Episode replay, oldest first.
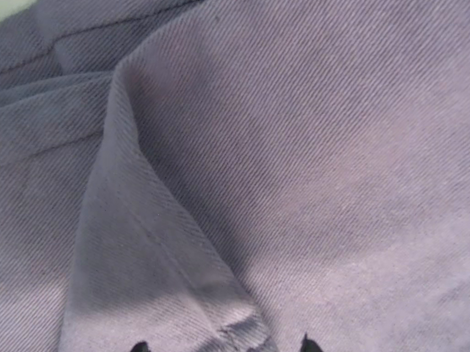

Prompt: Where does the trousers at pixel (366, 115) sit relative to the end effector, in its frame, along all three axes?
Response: right by 5 cm, up by 5 cm and forward by 4 cm

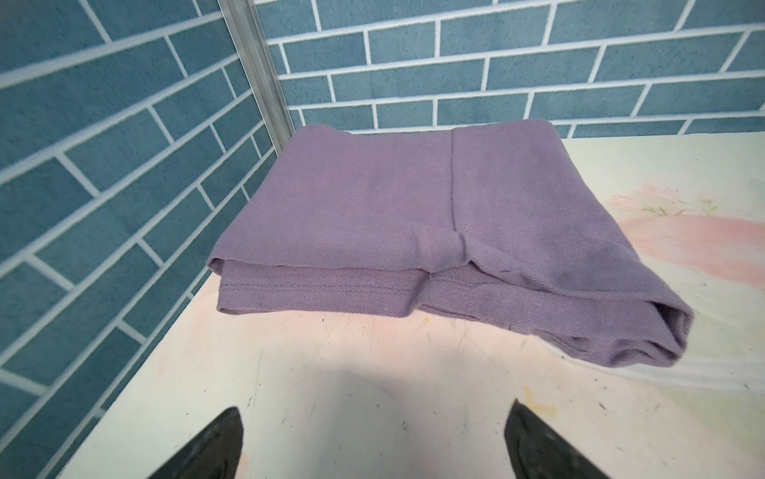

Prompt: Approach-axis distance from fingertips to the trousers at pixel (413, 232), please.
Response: about 14 cm

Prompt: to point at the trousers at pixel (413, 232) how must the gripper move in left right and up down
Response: right by 3 cm and up by 0 cm

